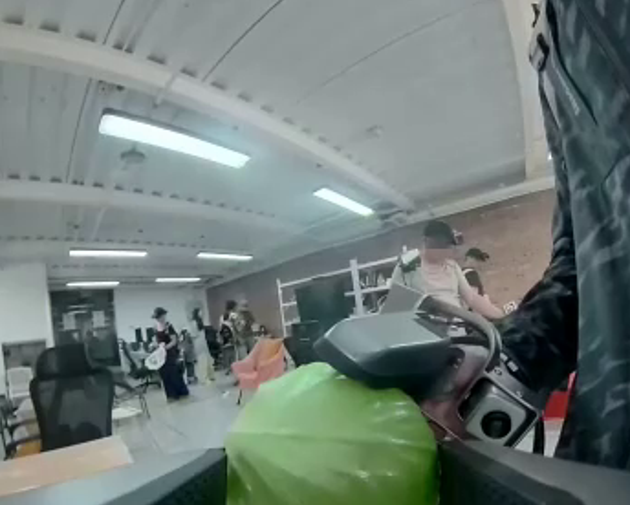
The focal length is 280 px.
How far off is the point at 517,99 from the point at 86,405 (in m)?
4.11

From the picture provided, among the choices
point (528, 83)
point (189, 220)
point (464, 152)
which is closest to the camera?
point (528, 83)

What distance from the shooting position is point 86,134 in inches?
80.98

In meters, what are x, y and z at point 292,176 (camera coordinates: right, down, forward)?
(-0.295, -0.988, 3.606)

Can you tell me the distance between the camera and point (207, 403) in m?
3.64

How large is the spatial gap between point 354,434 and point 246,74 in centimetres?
241.5

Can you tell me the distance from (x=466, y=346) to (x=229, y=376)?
5.66 m

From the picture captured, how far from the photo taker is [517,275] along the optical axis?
352.8 cm

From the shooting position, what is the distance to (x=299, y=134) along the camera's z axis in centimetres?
266.1

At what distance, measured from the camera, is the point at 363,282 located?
4731 millimetres

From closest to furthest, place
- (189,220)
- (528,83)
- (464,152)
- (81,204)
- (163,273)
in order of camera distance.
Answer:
(528,83) → (81,204) → (464,152) → (189,220) → (163,273)

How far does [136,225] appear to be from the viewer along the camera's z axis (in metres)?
4.20

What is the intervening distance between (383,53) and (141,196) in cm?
310.4

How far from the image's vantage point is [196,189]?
354.9cm

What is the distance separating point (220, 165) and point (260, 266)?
10.210ft

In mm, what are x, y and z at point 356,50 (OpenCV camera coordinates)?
(284, -1499, 1867)

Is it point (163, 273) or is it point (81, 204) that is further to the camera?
point (163, 273)

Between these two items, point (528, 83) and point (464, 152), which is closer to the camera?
point (528, 83)

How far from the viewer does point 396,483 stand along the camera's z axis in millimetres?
70

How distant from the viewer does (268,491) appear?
0.08 meters

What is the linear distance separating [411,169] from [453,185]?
1.04 meters

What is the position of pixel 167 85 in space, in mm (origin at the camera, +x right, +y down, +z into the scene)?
(-962, -1140, 1649)

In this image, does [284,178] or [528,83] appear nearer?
[528,83]
